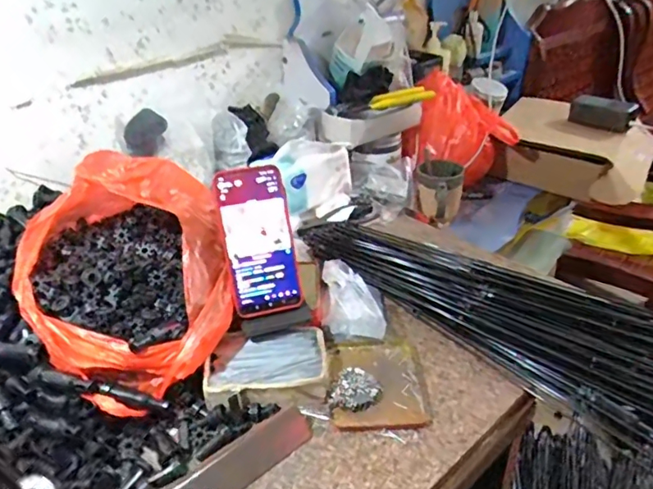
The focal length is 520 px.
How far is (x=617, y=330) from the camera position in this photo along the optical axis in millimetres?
593

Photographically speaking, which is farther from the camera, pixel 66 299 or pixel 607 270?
pixel 607 270

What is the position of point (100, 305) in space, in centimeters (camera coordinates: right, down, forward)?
(-24.0, 6.5, 55.3)

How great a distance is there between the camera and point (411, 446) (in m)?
0.510

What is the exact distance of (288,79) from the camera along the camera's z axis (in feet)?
3.263

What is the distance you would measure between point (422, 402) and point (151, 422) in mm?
279

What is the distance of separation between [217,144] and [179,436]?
0.485m

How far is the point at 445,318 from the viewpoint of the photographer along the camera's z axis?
0.643 meters

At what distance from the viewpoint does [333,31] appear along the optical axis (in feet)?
3.611

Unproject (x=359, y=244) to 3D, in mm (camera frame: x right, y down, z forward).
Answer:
(48, 1, 754)

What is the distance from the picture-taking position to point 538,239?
1.146 meters

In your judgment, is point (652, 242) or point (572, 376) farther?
point (652, 242)

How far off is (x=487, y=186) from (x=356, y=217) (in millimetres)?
348

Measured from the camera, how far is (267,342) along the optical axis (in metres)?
0.588

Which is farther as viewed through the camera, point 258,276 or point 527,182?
point 527,182

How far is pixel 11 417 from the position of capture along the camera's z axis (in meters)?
0.493

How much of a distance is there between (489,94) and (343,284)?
0.760 meters

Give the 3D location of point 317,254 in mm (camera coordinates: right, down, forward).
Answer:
(-14, 15, 749)

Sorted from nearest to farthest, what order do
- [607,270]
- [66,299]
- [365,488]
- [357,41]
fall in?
1. [365,488]
2. [66,299]
3. [357,41]
4. [607,270]

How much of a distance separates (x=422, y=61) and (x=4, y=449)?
968 millimetres

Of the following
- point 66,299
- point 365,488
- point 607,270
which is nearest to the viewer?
point 365,488

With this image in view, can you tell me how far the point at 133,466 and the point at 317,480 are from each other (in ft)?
0.561

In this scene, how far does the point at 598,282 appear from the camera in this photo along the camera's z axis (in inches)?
58.82
